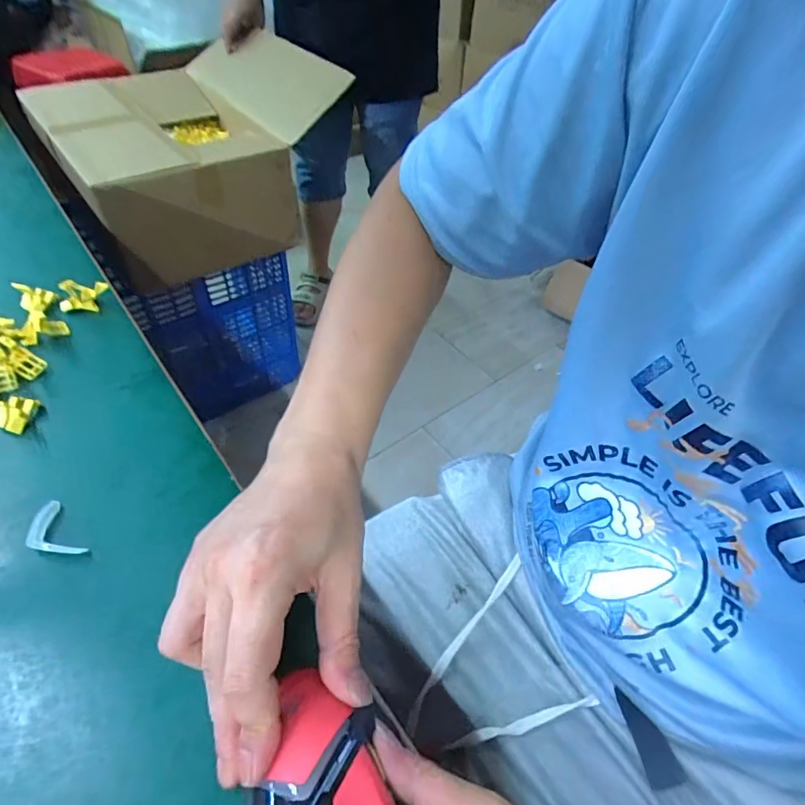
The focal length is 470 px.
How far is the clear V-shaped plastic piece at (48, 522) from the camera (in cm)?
29.9
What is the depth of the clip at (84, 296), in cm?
45.0
